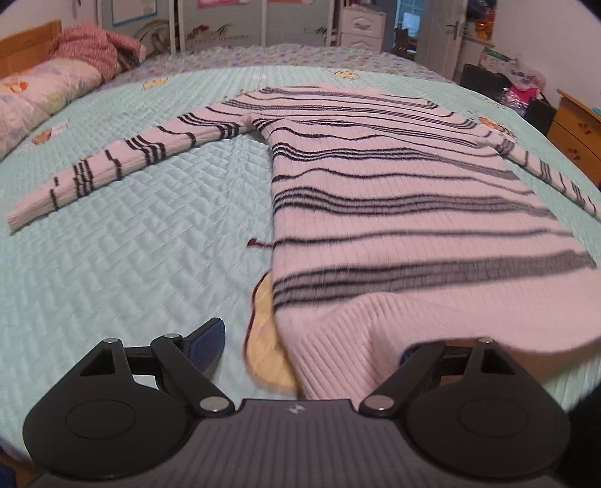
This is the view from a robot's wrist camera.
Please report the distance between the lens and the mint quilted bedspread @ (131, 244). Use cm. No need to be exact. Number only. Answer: 20
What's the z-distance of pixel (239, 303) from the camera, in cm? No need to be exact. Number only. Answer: 17
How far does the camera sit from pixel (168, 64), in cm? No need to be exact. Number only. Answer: 93
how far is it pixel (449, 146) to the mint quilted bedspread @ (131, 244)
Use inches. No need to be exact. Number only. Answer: 16
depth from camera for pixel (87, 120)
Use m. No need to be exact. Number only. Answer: 0.47
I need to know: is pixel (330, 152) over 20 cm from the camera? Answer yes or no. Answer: yes
